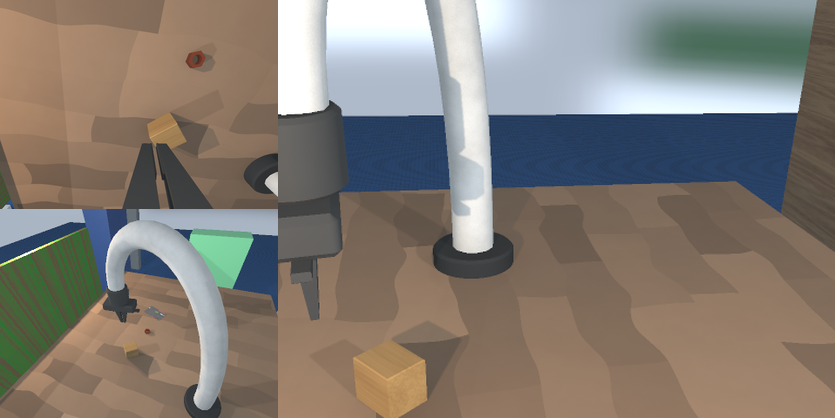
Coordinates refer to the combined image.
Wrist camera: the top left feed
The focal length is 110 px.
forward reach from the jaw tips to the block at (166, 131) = 6.4 cm
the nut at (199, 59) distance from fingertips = 13.4 cm
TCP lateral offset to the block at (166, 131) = 2.5 cm to the right
